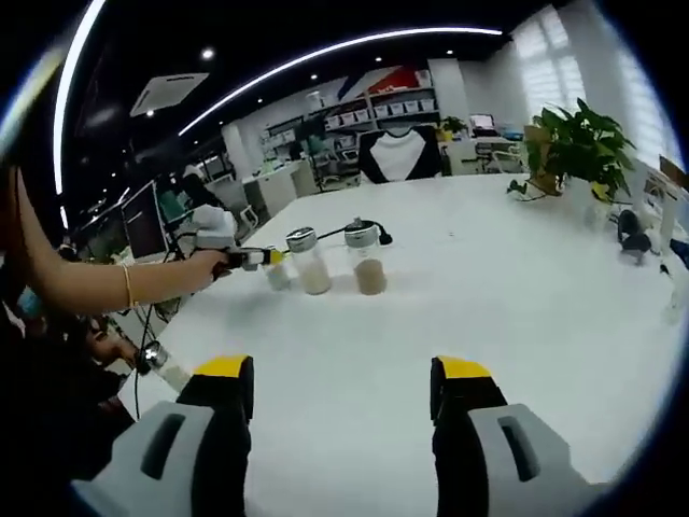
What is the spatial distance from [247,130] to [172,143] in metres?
4.534

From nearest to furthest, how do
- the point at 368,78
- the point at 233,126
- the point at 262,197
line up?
the point at 262,197 < the point at 368,78 < the point at 233,126

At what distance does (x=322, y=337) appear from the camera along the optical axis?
1.122ft

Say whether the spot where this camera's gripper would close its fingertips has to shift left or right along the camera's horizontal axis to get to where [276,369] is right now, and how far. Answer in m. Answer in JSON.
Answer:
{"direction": "left", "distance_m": 0.111}

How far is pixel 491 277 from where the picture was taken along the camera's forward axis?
1.130ft

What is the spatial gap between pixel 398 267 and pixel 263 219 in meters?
3.266

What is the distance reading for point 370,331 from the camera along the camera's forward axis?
32.9 centimetres

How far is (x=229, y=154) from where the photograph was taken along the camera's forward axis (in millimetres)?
5108

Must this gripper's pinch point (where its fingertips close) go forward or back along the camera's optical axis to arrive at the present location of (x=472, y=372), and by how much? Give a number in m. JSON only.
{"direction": "back", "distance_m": 0.045}

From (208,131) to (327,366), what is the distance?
700.3 cm

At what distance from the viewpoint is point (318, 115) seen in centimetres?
316.8

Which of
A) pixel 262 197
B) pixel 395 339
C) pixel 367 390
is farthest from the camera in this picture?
pixel 262 197

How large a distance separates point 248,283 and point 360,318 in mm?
330

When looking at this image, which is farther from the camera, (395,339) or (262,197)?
(262,197)

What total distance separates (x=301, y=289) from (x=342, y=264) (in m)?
0.110

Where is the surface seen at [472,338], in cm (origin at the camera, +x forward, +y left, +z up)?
(26.1, -17.9, -11.2)

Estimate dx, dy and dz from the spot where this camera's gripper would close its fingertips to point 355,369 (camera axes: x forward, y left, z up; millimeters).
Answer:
(149, -7, -95)

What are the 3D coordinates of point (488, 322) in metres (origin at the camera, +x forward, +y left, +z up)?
(0.272, -0.214, -0.095)

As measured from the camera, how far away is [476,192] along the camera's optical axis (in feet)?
2.303

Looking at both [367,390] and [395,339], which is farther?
[395,339]

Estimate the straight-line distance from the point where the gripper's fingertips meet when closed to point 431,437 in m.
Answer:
0.163

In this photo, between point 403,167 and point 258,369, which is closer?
point 258,369

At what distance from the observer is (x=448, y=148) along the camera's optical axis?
2.302 meters

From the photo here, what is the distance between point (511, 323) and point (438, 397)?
27.2 cm

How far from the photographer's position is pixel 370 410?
0.220m

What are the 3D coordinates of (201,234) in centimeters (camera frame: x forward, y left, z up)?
(32.0, 23.0, 3.8)

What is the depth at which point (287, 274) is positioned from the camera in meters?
0.535
